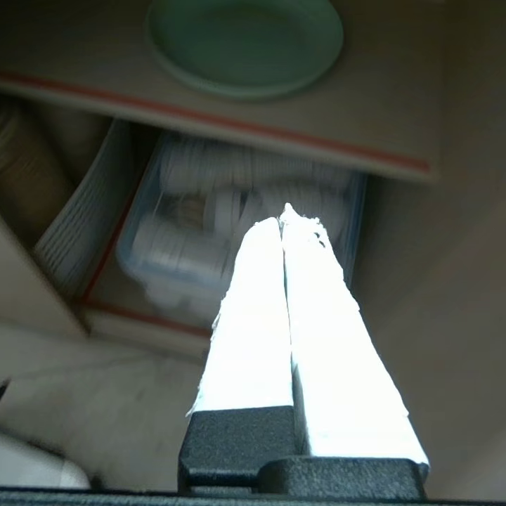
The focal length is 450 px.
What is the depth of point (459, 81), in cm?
39.6
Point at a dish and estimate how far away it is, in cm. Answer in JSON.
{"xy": [246, 43], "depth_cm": 46.9}
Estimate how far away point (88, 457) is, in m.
0.73
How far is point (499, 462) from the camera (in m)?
0.22
